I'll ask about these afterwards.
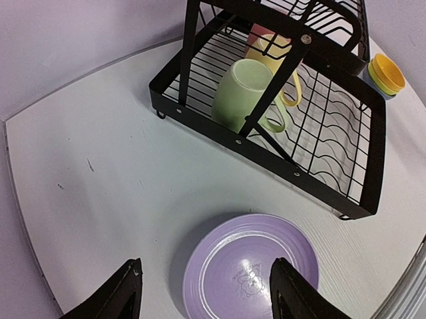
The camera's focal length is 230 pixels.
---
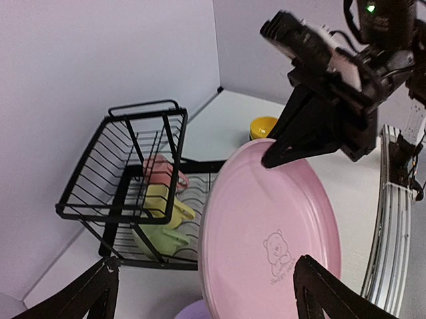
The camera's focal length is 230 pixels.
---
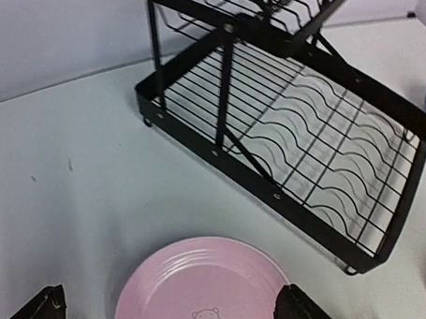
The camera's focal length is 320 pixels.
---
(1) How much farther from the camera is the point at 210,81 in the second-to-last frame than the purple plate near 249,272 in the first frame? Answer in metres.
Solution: 0.68
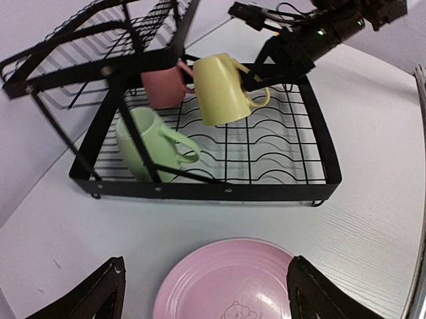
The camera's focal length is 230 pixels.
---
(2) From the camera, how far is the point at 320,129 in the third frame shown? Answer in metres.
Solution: 0.49
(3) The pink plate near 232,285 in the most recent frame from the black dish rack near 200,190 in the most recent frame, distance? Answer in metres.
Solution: 0.13
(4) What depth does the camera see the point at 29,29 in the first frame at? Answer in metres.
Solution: 0.25
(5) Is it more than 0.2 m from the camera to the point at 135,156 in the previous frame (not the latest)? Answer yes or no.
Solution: yes
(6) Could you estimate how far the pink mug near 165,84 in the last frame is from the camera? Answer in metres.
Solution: 0.40
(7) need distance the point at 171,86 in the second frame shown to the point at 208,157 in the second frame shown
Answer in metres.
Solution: 0.28
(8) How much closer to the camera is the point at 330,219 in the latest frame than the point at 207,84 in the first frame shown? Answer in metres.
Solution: 0.10
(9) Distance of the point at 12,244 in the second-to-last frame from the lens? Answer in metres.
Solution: 0.37
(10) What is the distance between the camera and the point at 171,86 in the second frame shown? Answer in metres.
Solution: 0.75
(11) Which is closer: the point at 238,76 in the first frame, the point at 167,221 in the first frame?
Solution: point at 238,76 in the first frame
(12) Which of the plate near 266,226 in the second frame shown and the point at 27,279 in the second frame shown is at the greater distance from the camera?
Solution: point at 27,279 in the second frame shown
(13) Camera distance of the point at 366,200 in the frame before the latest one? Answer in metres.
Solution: 0.43
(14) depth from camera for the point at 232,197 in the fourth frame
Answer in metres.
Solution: 0.31
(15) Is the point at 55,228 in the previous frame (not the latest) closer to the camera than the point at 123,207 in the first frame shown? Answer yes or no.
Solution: no
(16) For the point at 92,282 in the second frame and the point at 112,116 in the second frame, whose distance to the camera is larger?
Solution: point at 112,116 in the second frame
